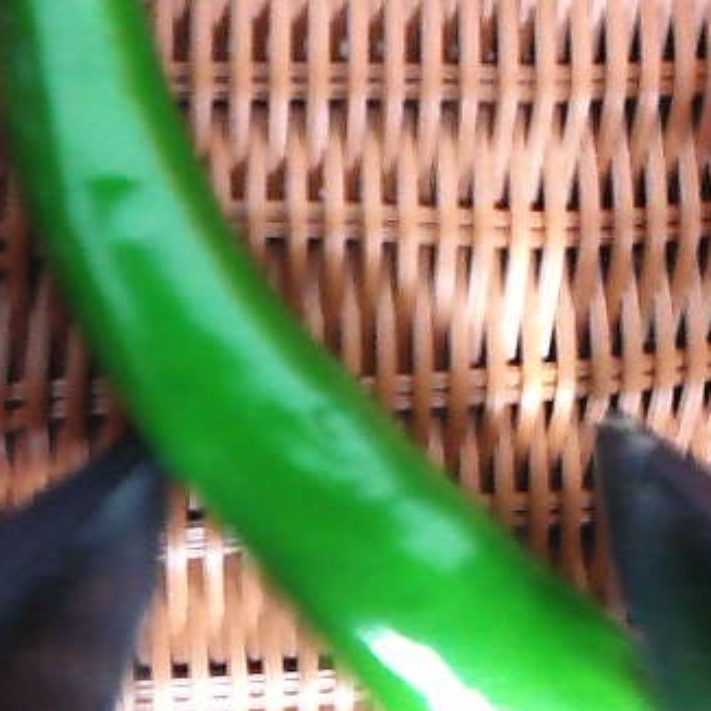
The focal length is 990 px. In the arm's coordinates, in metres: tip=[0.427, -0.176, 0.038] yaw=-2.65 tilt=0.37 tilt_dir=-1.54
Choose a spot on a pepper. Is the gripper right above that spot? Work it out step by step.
Pepper: at (195, 354)
Where the gripper would land: (386, 446)
Error right in the picture ≈ -0.026 m
Error up in the picture ≈ 0.016 m
Picture right, in the arm's axes = (cos(yaw), sin(yaw)) = (cos(-2.65), sin(-2.65)) = (-0.882, -0.472)
Picture up, in the arm's axes = (-sin(yaw), cos(yaw)) = (0.472, -0.882)
Move = error right × picture right + error up × picture up = -0.026 × (-0.882, -0.472) + 0.016 × (0.472, -0.882) = (0.030, -0.002) m
Target = tip + move = (0.427, -0.176) + (0.030, -0.002) = (0.457, -0.178) m
Length of the move = √(0.030² + (-0.002)²) = 0.030 m
Lined up (within 0.02 m)? 0.030 ≥ 0.02, so no
